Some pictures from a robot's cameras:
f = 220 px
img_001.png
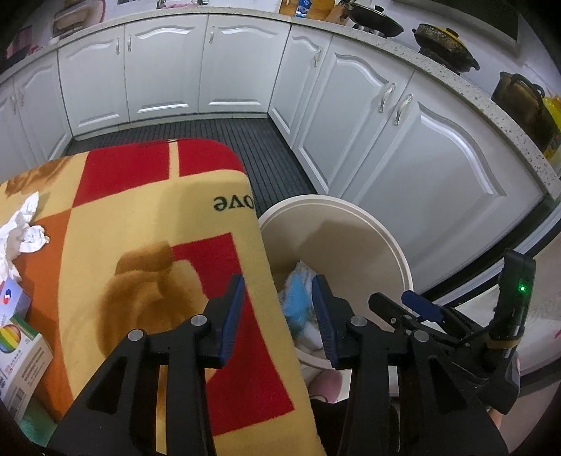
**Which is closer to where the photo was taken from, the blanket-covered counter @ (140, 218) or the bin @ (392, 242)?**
blanket-covered counter

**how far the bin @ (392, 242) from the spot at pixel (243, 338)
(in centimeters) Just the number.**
29.7

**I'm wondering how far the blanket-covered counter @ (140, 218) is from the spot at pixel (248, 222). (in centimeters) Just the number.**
10.7

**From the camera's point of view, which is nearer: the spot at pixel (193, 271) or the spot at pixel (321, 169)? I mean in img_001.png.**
spot at pixel (193, 271)

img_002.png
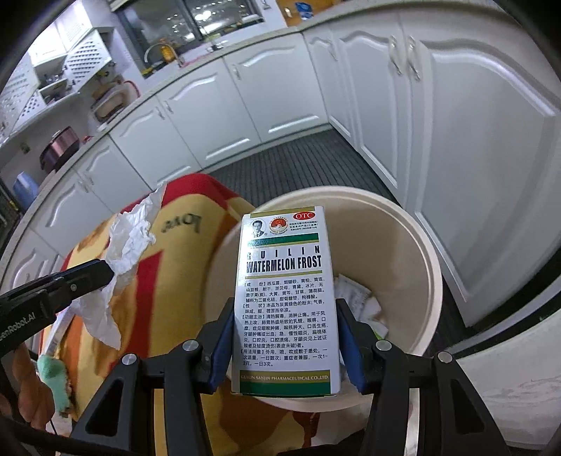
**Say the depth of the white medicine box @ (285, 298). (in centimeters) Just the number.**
10.1

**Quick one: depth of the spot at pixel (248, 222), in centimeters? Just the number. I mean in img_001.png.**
20.6

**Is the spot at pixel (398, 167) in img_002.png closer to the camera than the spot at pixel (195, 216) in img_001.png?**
No

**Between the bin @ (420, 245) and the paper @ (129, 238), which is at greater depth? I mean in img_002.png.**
bin

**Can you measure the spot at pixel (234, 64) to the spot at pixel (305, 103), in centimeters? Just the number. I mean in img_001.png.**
52.3

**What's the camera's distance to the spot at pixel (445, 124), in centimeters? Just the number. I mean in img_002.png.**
29.0

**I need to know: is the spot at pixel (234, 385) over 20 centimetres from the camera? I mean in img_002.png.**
No

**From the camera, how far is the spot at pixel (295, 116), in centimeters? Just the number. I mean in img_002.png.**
117.9

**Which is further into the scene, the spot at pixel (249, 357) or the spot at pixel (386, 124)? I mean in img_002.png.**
spot at pixel (386, 124)

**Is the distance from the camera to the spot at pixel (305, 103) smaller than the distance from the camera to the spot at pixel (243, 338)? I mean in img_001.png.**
No

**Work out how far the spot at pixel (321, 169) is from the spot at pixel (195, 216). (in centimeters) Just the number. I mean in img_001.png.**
78.8

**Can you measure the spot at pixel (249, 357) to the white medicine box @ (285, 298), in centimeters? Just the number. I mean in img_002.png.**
3.3

